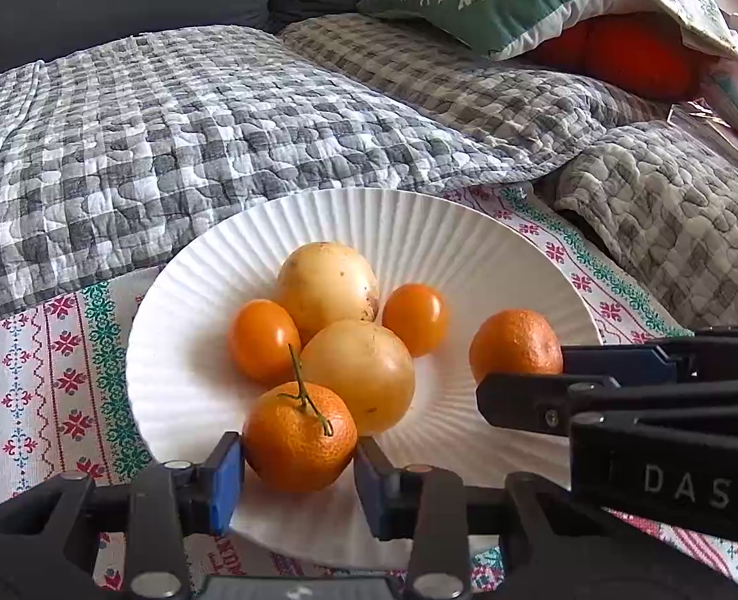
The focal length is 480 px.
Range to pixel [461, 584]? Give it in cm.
6.0 centimeters
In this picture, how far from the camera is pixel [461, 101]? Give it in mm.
413 millimeters
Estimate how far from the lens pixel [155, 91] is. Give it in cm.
36.1 centimeters
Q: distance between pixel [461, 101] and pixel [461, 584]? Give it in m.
0.425 meters
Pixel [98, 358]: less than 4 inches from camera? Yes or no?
no
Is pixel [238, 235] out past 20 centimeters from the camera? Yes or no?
yes
